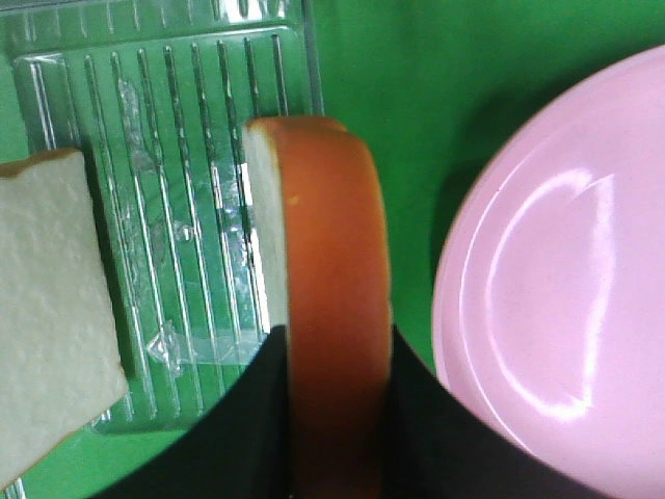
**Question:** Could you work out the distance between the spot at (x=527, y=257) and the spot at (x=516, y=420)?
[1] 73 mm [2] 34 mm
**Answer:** 1

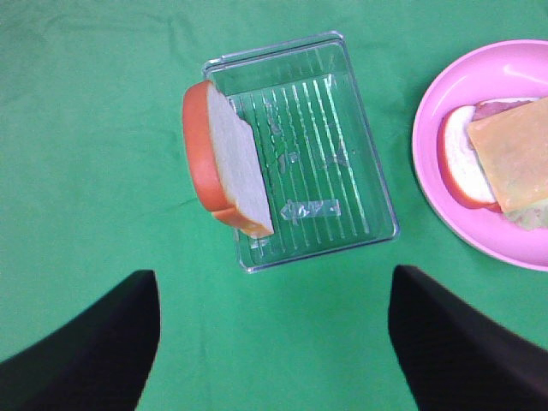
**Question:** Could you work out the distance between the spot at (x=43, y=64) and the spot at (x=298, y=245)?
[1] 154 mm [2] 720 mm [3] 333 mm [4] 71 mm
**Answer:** 3

